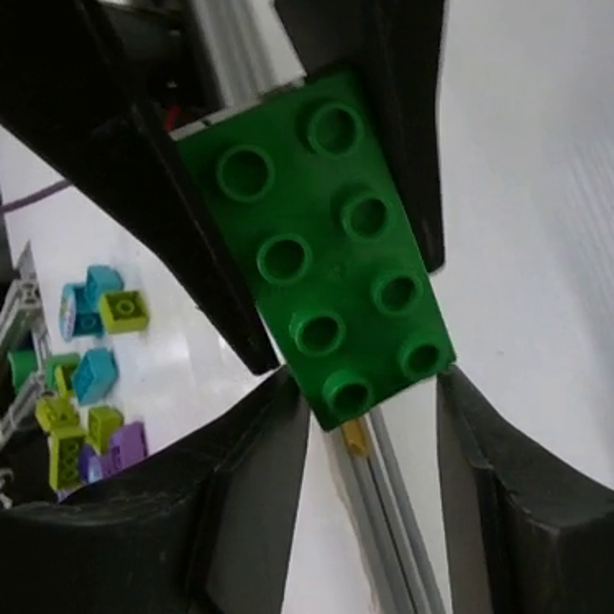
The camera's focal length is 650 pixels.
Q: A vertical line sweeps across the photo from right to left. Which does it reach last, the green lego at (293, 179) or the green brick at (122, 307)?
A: the green brick
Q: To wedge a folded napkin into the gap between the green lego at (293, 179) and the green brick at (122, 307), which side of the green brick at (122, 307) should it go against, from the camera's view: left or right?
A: right
